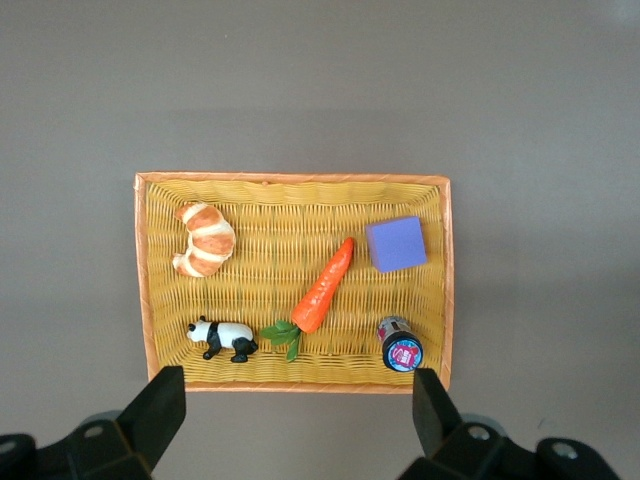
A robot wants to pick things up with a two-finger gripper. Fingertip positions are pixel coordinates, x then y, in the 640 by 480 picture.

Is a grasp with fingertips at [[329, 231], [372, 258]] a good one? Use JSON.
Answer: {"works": false, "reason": "off_balance"}

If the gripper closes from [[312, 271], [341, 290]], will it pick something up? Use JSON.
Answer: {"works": true}

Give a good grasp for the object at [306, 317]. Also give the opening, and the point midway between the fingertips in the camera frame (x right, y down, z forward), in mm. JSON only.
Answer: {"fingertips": [[312, 270], [342, 292]], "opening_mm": 52, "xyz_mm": [6, 52, 547]}

